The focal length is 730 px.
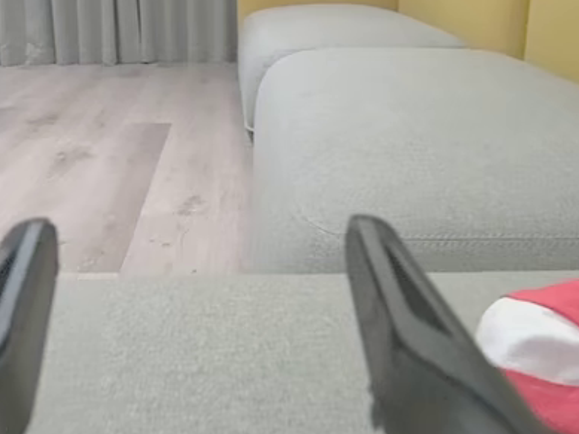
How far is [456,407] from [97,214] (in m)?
1.626

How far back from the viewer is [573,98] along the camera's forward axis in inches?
43.97

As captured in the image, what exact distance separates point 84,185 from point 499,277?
1505 millimetres

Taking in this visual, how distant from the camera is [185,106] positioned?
2.759 m

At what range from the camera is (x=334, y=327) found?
41.3cm

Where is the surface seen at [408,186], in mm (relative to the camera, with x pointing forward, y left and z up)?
(736, -116, 31)

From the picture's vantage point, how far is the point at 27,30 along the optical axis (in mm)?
3637

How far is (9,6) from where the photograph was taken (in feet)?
11.784

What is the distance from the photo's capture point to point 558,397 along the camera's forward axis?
0.307 metres

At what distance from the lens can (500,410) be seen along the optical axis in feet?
0.232

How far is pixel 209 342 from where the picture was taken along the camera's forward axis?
1.286 feet

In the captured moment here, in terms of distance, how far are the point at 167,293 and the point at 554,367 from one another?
0.236 meters

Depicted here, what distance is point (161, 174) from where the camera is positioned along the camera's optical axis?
1.924 m

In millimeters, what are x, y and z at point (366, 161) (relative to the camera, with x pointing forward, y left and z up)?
(805, -83, 61)

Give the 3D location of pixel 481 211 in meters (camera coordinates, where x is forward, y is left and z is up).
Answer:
(0.694, -0.175, 0.005)
